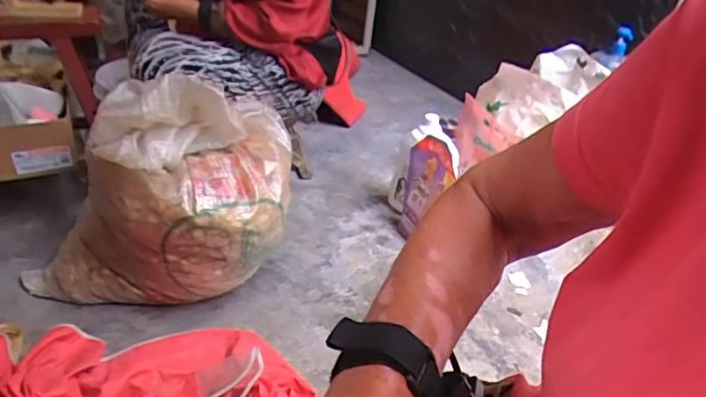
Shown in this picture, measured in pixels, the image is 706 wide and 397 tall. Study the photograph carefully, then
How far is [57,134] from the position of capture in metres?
1.103

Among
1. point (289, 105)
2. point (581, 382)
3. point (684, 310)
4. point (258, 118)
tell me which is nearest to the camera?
point (684, 310)

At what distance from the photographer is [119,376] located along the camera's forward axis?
0.863m

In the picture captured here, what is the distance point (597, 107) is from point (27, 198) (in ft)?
4.249

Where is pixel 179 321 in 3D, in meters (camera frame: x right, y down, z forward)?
(-0.331, 0.235, 1.034)

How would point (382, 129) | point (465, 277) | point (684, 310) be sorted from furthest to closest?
point (382, 129) → point (465, 277) → point (684, 310)

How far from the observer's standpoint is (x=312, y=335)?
1038mm

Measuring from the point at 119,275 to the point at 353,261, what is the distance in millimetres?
483

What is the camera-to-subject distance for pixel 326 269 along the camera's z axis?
3.953 ft

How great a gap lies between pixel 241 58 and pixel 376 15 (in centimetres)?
181.2

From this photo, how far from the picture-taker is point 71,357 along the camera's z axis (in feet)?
2.968

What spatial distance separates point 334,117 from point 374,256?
0.669 metres

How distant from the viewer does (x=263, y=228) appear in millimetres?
942

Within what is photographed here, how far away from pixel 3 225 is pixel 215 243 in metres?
0.638

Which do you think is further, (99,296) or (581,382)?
(99,296)

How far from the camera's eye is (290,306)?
1098 mm

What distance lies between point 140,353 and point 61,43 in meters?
0.664

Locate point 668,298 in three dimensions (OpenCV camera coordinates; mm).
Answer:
(139, 44, 239)

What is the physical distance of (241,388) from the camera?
0.870 metres

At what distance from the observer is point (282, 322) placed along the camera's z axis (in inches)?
41.28

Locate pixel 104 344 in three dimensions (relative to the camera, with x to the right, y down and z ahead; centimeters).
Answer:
(-44.1, 25.9, 96.2)

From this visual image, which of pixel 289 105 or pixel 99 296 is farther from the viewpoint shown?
pixel 289 105

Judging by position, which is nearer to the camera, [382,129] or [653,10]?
[653,10]
